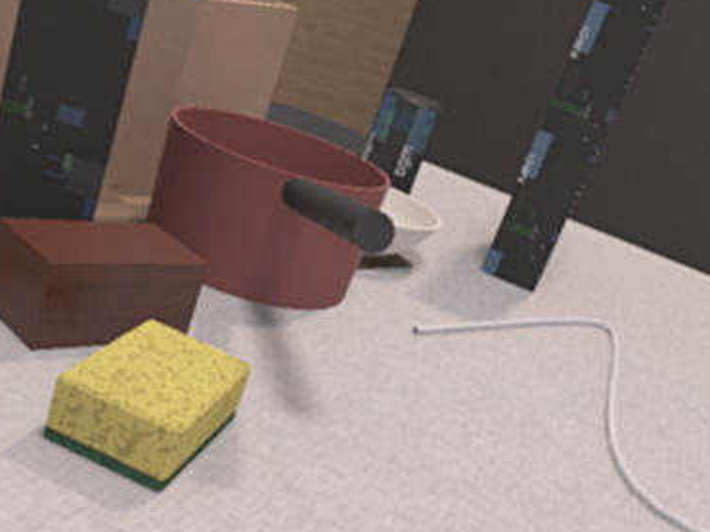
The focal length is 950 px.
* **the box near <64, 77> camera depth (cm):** 55.2
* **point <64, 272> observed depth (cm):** 47.5
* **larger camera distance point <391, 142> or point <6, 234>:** point <391, 142>
